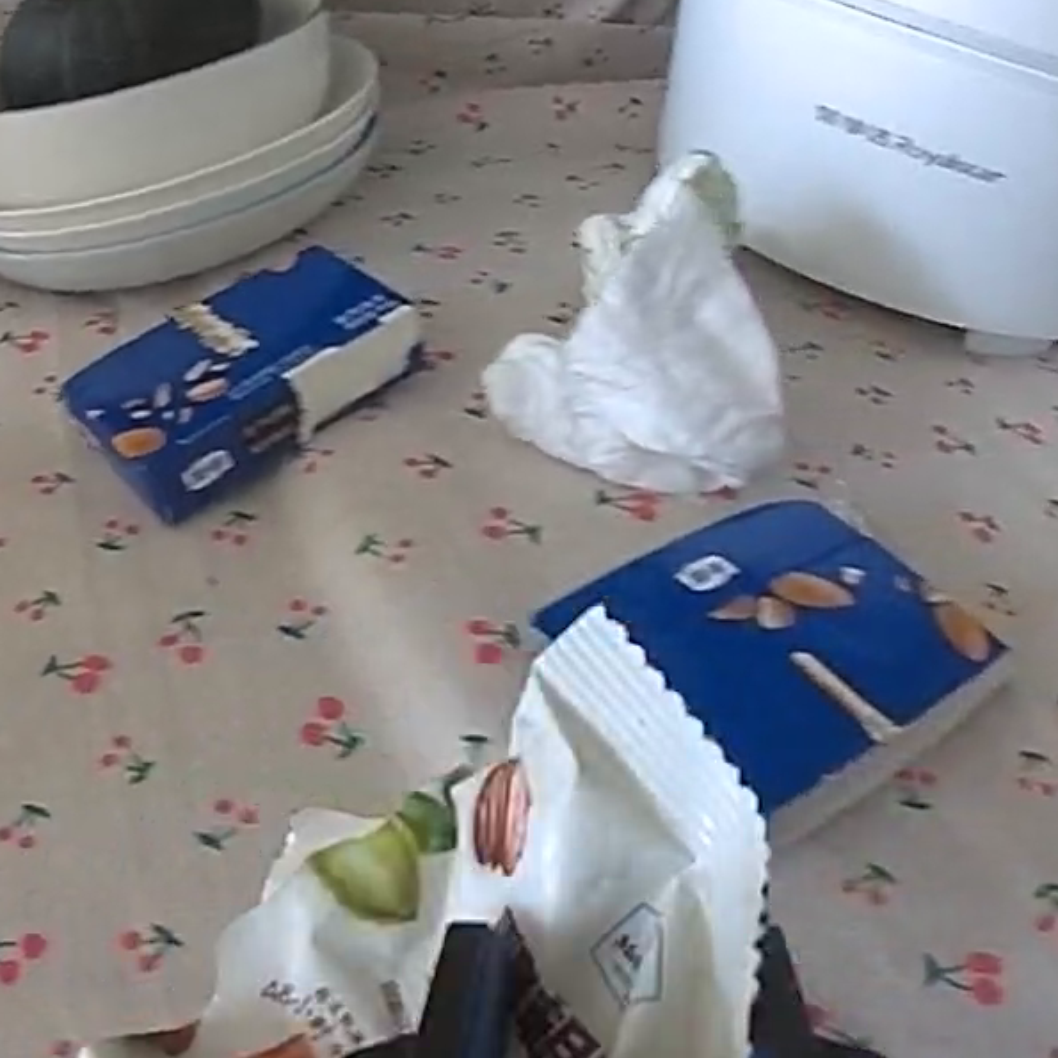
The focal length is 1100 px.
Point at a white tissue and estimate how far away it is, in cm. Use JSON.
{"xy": [662, 390], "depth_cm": 25.1}
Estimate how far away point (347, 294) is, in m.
0.290
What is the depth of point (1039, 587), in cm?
29.2
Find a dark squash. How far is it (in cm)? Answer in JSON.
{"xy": [128, 13], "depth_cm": 28.6}
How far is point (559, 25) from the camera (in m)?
0.465
